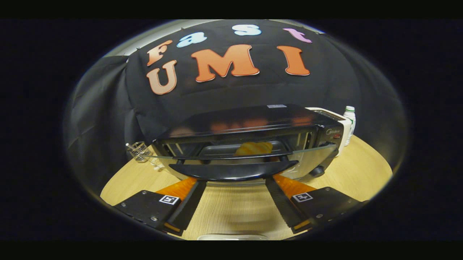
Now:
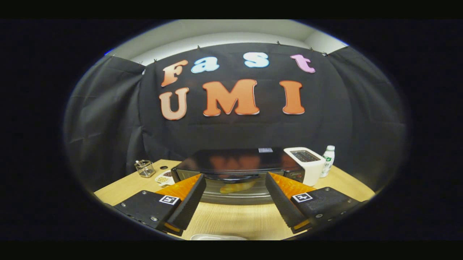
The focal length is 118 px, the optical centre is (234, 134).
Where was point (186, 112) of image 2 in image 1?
[176, 82]
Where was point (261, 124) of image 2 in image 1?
[263, 85]
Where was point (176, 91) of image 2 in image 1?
[163, 66]
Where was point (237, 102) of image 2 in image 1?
[232, 64]
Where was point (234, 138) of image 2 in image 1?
[235, 103]
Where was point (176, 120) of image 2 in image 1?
[168, 93]
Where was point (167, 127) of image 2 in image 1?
[160, 103]
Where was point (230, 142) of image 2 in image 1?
[231, 108]
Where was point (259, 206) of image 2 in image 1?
hidden
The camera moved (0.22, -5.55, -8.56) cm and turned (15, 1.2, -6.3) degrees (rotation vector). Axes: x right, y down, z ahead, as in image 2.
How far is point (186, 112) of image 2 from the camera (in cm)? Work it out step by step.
Same point in image 1: (176, 82)
Lens distortion: too large to triangulate
Depth ≈ 77.8 cm
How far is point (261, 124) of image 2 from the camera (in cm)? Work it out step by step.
Same point in image 1: (263, 85)
Lens distortion: too large to triangulate
Depth ≈ 74.8 cm
